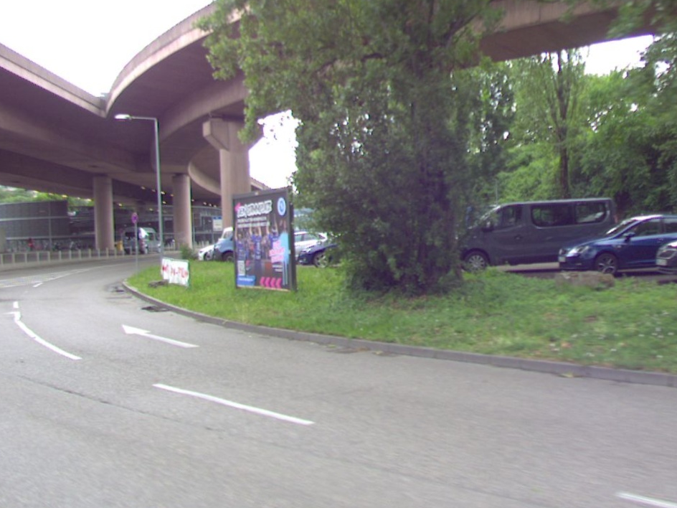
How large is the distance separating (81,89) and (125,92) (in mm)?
8882

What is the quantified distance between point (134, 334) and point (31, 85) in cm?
4567

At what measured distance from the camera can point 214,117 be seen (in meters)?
49.3

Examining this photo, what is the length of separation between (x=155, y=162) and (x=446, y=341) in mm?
70380

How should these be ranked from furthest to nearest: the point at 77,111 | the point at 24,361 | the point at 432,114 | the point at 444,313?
the point at 77,111 > the point at 432,114 > the point at 444,313 > the point at 24,361

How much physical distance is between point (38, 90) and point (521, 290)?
50.0 meters

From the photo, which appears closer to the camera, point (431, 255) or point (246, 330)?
point (246, 330)

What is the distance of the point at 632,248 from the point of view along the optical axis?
16315 mm

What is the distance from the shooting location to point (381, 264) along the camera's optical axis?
49.8ft

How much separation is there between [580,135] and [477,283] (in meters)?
35.0

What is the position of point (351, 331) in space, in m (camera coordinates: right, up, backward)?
(0.24, -1.24, -11.90)

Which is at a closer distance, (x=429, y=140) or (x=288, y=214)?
(x=429, y=140)

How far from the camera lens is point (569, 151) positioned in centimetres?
4402

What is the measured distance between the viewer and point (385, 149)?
14.4m

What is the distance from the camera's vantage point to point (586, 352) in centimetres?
854

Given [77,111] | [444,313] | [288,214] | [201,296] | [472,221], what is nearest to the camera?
[444,313]

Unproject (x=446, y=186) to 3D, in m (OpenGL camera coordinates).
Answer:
(2.37, 1.44, -15.44)

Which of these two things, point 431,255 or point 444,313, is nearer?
point 444,313

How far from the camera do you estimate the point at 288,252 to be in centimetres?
1904

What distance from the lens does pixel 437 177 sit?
50.3ft

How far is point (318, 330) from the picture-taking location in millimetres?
12519

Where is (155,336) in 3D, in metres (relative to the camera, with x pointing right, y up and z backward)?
(-3.19, -1.43, -13.12)

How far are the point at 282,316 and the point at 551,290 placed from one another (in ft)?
17.7
